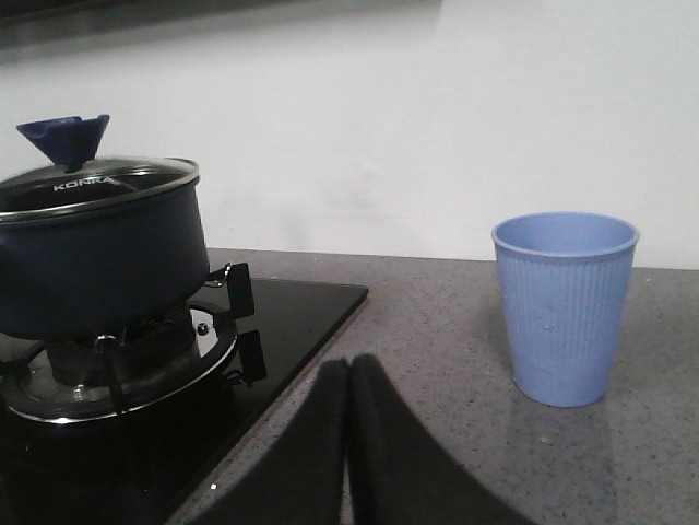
distance camera to point <379, 57> (mm): 565
depth of point <220, 407> (mm): 363
which farther point <224, 281> or point <331, 471>: point <224, 281>
closest between point <552, 330> and point <11, 189>: point <552, 330>
point <28, 438> depth from viewpoint (mm): 354
